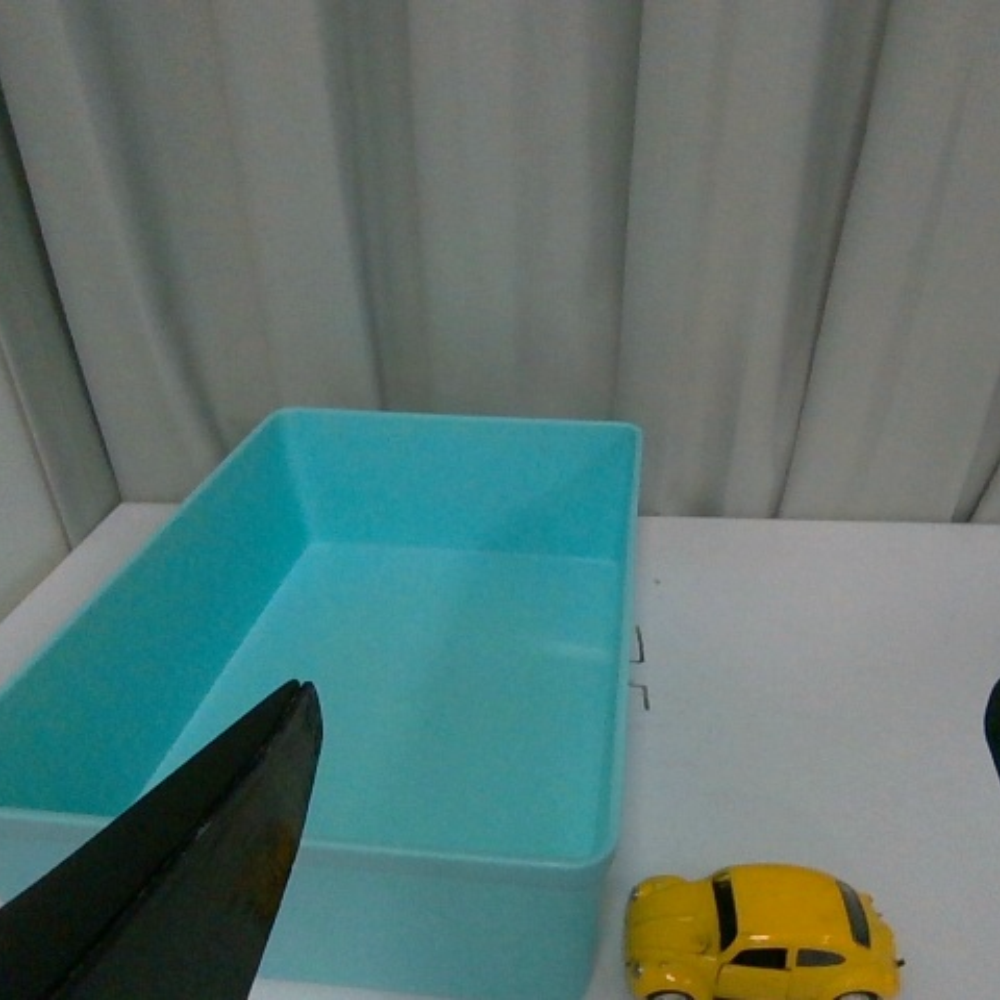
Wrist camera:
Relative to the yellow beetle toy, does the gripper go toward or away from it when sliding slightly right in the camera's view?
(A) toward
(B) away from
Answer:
(A)
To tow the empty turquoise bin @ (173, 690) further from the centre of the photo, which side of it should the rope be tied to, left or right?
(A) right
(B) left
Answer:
(B)
